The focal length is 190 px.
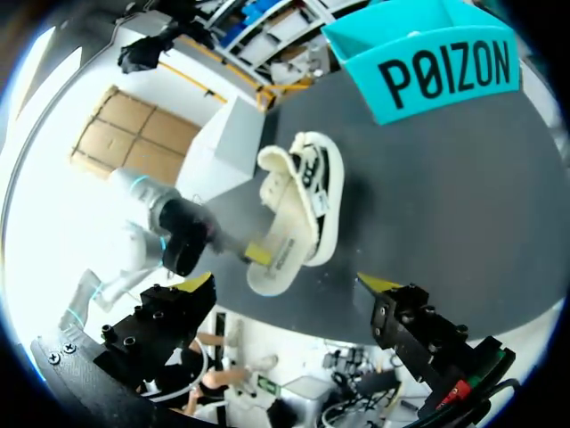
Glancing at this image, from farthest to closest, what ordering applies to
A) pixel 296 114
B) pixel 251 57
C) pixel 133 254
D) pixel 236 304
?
pixel 251 57
pixel 296 114
pixel 236 304
pixel 133 254

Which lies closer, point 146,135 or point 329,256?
point 329,256

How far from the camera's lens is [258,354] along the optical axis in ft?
3.942

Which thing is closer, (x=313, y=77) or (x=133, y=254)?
(x=133, y=254)

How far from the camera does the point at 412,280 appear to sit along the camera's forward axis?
0.200 meters

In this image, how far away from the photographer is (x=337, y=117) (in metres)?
0.391

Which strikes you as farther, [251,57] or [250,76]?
[250,76]

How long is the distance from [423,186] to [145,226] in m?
0.447

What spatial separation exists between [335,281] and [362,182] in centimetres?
17.0

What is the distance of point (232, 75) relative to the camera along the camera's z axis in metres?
1.734

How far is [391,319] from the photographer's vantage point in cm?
6.0

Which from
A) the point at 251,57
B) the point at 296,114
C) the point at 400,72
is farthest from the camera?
the point at 251,57

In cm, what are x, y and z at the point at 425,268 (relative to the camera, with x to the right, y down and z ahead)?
(18.5, 7.6, 19.3)

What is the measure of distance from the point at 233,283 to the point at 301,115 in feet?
1.627

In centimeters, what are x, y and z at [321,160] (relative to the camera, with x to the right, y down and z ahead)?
(6.2, -8.7, 31.4)

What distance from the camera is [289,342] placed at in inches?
42.39

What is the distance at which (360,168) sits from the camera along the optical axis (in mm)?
313

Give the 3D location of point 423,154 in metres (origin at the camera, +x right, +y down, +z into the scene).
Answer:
(0.220, -0.091, 0.234)

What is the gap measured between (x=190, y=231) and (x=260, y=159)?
0.153m

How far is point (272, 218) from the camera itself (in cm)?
42.9

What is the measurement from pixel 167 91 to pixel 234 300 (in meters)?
2.059

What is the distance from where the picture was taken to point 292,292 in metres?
0.327

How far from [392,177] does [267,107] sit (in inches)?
88.56
